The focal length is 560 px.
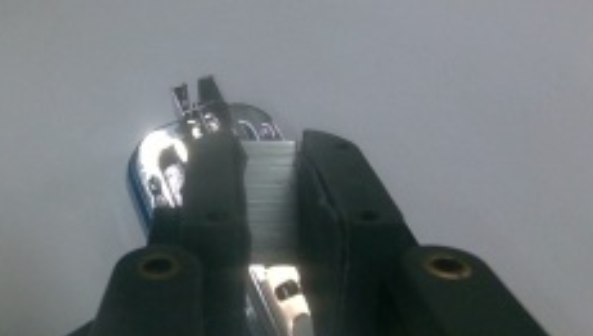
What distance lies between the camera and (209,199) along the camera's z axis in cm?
8.0

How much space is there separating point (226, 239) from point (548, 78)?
204 millimetres

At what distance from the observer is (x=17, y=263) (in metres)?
0.181

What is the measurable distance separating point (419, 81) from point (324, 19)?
0.050m

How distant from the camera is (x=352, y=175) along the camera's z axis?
8.7 centimetres

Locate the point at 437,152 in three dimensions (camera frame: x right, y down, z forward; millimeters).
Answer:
(52, -6, 217)

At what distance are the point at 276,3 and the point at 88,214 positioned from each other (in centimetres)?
12.8

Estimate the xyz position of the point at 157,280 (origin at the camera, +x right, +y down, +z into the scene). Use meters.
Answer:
(-0.016, 0.013, 0.065)

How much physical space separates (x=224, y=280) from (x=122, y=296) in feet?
0.053

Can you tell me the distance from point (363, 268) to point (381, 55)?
6.95 inches

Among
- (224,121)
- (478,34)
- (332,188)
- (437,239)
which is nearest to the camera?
(332,188)

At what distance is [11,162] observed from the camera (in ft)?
0.656

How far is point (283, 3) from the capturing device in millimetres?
253

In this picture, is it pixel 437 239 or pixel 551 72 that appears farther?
pixel 551 72

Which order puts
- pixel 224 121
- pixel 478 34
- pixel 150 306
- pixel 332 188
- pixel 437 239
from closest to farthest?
pixel 150 306, pixel 332 188, pixel 224 121, pixel 437 239, pixel 478 34

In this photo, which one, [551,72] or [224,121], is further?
[551,72]

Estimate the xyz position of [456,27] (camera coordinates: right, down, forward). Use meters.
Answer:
(0.068, -0.062, 0.252)

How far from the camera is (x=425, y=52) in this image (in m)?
0.243

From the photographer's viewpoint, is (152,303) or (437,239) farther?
(437,239)

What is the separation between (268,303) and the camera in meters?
0.152

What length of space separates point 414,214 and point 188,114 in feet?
0.285

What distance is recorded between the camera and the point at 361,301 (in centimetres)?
7.8

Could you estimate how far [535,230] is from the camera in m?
0.204
